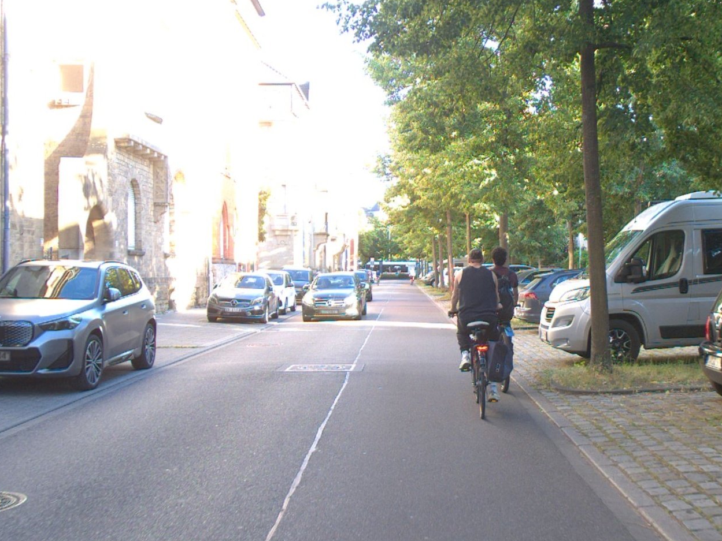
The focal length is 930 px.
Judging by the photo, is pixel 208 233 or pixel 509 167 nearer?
pixel 509 167

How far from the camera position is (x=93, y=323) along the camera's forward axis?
12.2m

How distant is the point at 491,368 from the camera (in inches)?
375

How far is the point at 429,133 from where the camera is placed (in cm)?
2401

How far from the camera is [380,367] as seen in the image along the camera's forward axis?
14129mm

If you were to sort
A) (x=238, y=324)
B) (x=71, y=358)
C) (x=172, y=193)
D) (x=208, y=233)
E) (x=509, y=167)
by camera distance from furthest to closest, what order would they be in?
(x=208, y=233) > (x=172, y=193) > (x=238, y=324) > (x=509, y=167) > (x=71, y=358)

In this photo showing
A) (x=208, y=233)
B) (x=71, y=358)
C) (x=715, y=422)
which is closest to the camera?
(x=715, y=422)

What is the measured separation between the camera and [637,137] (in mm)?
11350

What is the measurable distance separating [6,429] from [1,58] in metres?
11.5

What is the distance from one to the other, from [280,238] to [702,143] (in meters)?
57.8

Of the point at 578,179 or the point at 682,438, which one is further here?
the point at 578,179

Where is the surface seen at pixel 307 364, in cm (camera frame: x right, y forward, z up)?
(-83, 1457, -139)

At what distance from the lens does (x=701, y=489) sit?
622 cm

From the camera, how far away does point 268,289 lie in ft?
95.4

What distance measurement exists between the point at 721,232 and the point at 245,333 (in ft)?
42.8

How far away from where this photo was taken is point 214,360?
52.7 feet

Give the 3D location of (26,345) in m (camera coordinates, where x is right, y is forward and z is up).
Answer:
(-4.01, 11.62, -0.87)

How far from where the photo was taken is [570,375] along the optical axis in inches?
468

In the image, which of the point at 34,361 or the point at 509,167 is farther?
the point at 509,167

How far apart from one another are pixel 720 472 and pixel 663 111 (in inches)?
251

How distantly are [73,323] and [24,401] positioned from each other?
3.76ft

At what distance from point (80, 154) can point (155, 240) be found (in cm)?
472

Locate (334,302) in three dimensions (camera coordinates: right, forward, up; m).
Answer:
(-0.81, 29.33, -0.96)
